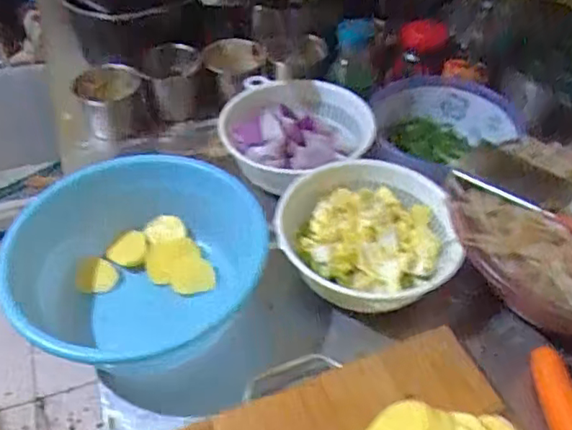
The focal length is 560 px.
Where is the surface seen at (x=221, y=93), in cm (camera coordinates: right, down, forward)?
(-12.1, -22.7, 104.8)

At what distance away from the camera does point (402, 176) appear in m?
0.72

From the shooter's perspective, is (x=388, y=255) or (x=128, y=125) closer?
(x=388, y=255)

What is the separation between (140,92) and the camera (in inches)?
39.82

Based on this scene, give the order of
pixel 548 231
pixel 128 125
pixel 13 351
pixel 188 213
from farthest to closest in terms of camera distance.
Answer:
pixel 13 351 → pixel 128 125 → pixel 188 213 → pixel 548 231

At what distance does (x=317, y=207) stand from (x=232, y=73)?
339 mm

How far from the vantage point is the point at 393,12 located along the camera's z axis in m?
0.86

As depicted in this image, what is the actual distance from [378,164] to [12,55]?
4.879 feet

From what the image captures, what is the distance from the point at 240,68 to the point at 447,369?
1.896 ft

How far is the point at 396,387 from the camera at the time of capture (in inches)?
21.72

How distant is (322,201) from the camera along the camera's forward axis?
0.72m

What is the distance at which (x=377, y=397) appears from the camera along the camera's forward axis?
0.55 metres

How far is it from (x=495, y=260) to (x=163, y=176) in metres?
0.43

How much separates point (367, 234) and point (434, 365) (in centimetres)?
19.0

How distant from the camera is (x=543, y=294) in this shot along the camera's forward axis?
1.959ft

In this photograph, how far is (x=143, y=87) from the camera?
39.92 inches

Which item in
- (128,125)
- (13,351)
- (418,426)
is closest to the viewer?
(418,426)

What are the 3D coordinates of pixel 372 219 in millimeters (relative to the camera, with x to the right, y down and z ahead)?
(108, 6, 703)

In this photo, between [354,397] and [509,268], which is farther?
[509,268]

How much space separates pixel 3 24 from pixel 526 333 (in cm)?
180.8

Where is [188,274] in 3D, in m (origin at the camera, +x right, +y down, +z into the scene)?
(-0.130, 0.079, 0.745)

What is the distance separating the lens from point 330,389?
558mm
